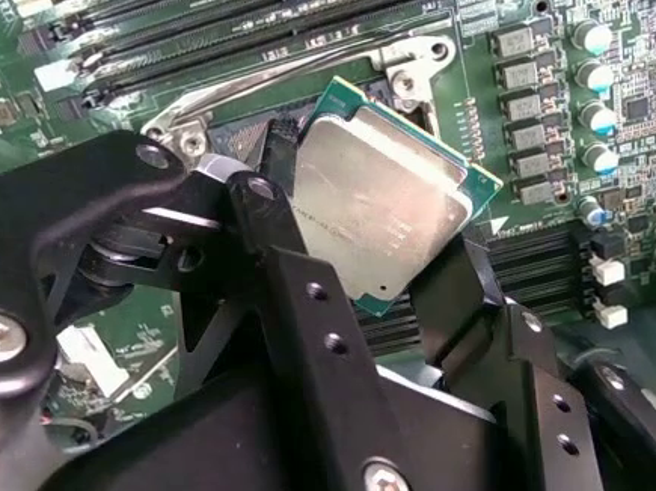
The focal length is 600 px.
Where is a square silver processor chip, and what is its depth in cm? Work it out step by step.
Pixel: (379, 201)
Edges: (304, 137), (433, 257)
Span in pixels = √((433 - 304)² + (257 - 137)²) = 176 px
Physical span ≈ 4.4 cm
Depth = focal length · physical span / span in pixels = 600 · 4.4 / 176 = 15.0 cm
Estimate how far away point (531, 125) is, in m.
0.19
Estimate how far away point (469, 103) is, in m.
0.19
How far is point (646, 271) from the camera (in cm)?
22.3
